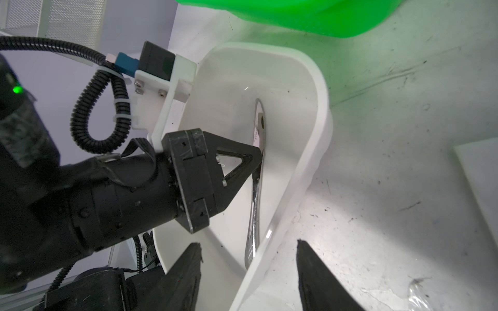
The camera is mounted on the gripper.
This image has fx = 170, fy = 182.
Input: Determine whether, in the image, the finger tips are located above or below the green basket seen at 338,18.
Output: The finger tips appear below the green basket seen at 338,18 in the image.
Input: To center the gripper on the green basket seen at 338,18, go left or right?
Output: My answer: right.
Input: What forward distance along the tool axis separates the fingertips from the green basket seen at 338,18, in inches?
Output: 3.4 in ahead.
